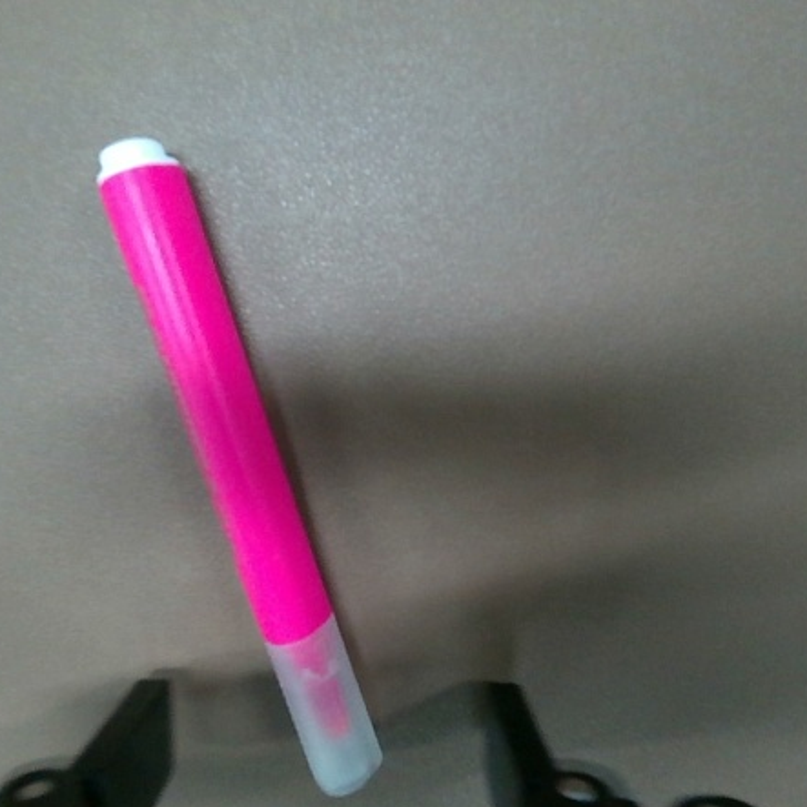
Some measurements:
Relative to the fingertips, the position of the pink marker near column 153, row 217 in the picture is higher.
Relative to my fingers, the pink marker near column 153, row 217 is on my left.
